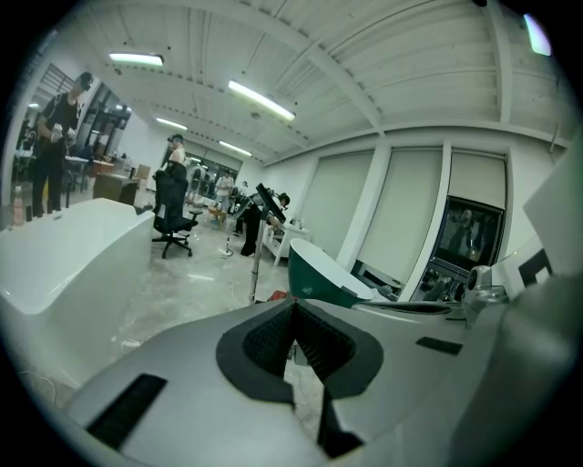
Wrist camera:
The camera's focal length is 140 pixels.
Query: Give me the range from the camera to the point at (301,181).
Result: around 3.41 m
Query: Which is the more distant of the point at (305,221) and the point at (335,233)?
Result: the point at (305,221)
Query: Distance of the point at (406,287) from the lens?
Result: around 1.19 m
Query: Okay, the point at (235,244) versus the point at (344,119): which one's closer to the camera?
Result: the point at (344,119)
Query: how far between the point at (335,233) and the point at (406,287)
Result: around 1.44 m
